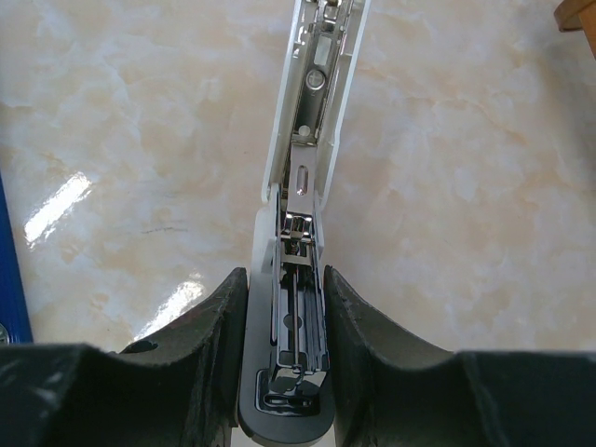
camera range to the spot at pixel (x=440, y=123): 226 mm
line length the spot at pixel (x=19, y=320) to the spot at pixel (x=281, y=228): 135 mm
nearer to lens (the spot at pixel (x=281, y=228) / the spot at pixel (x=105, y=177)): the spot at pixel (x=281, y=228)
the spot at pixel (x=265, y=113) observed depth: 210 mm
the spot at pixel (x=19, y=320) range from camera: 169 mm
